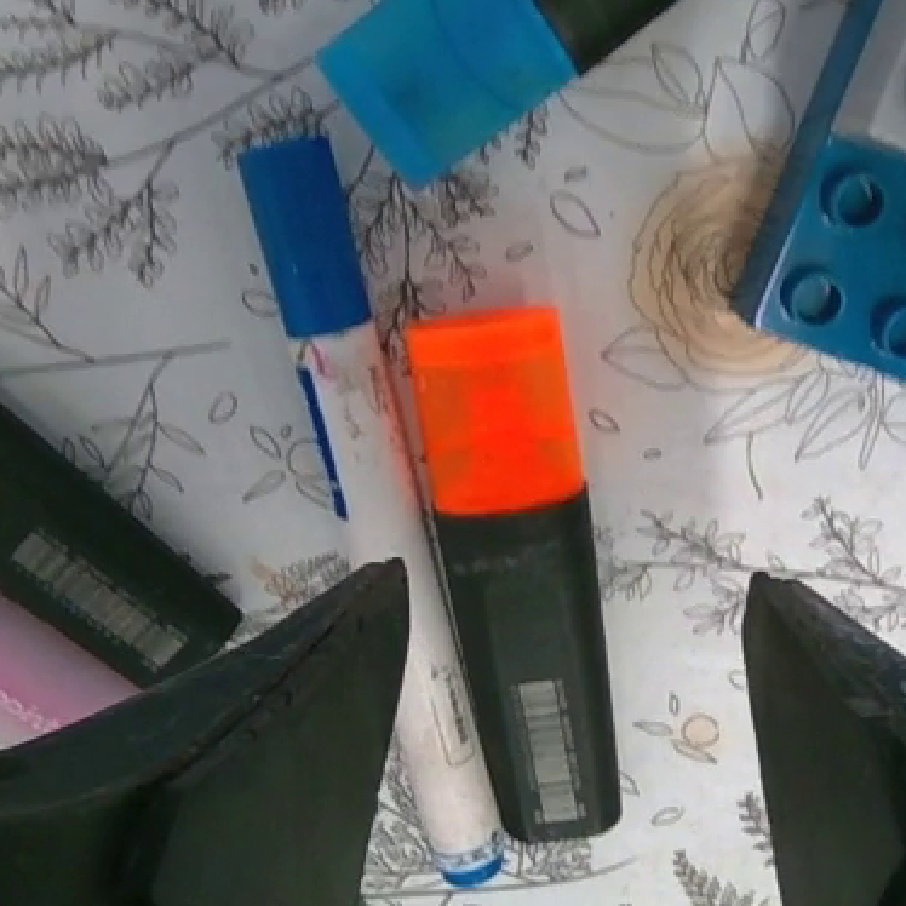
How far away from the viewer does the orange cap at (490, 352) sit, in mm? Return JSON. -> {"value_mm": 171}
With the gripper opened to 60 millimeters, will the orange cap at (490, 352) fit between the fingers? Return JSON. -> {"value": true}
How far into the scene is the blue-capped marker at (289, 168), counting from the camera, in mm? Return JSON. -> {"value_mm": 163}
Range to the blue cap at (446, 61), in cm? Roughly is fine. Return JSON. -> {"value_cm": 16}
